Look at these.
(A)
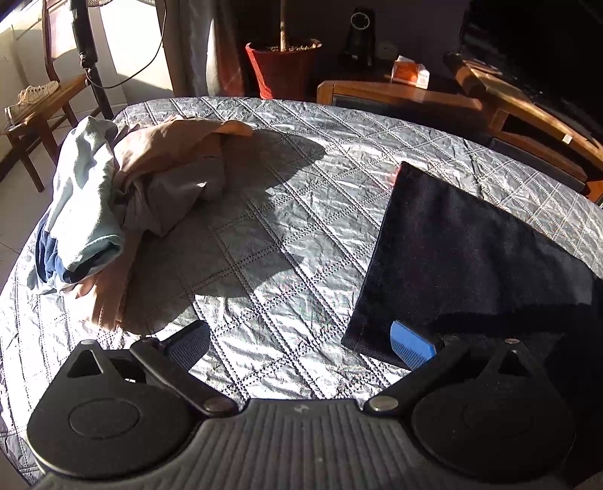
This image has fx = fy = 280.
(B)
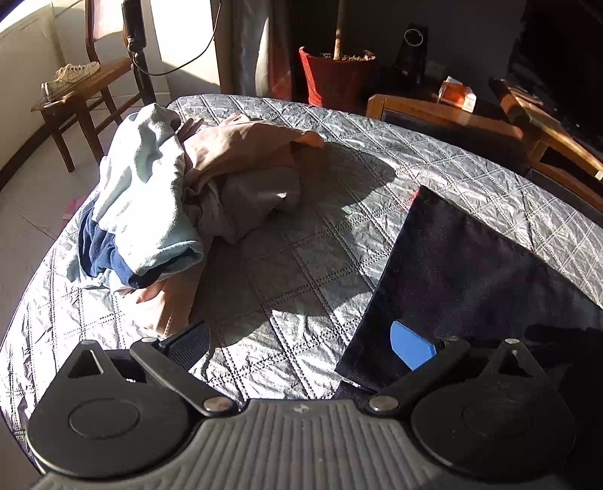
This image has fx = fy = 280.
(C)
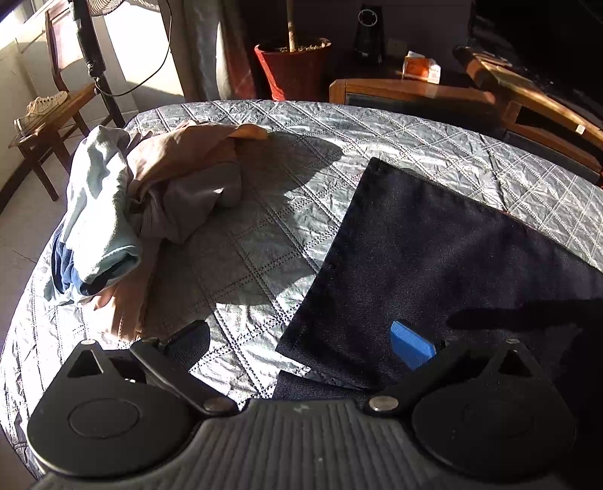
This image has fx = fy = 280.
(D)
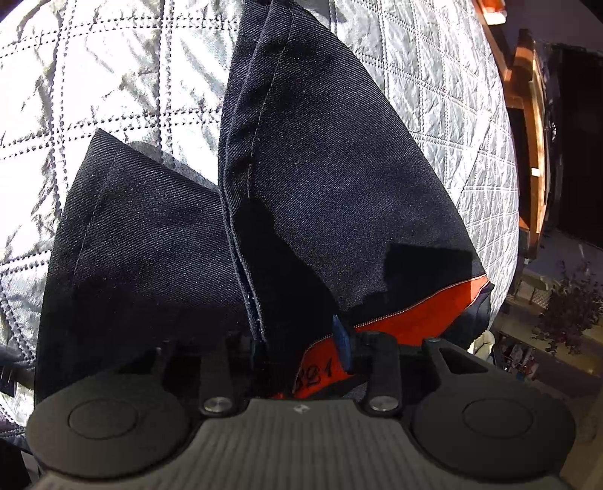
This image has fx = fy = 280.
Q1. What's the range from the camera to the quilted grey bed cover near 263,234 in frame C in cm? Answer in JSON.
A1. {"result_cm": 28.8}

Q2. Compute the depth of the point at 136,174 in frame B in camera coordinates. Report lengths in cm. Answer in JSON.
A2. {"result_cm": 26.4}

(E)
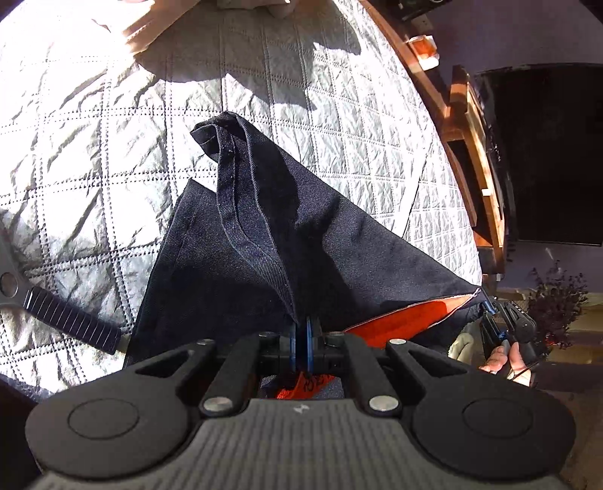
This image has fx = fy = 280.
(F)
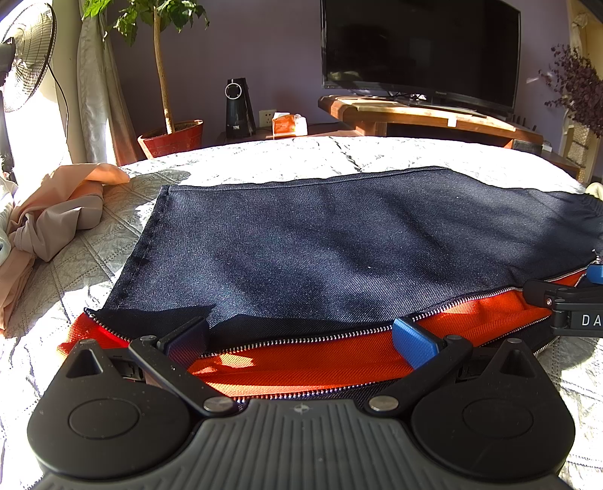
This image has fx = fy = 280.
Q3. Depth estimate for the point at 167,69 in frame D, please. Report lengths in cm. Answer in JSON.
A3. {"result_cm": 8.5}

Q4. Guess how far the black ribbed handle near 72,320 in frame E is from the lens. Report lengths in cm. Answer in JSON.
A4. {"result_cm": 12.5}

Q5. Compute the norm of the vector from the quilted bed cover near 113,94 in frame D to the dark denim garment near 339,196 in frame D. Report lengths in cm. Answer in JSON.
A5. {"result_cm": 12.5}

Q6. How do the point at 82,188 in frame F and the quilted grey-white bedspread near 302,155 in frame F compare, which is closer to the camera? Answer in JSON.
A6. {"result": "point at 82,188 in frame F"}

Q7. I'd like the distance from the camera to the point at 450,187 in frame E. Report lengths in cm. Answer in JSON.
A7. {"result_cm": 55.6}

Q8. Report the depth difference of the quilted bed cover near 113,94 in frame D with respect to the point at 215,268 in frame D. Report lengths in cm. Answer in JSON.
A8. {"result_cm": -4.9}

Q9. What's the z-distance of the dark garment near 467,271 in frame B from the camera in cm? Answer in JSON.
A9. {"result_cm": 27.5}

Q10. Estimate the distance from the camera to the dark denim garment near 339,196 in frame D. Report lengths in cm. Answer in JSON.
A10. {"result_cm": 15.4}

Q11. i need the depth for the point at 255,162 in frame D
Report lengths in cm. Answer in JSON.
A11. {"result_cm": 11.9}

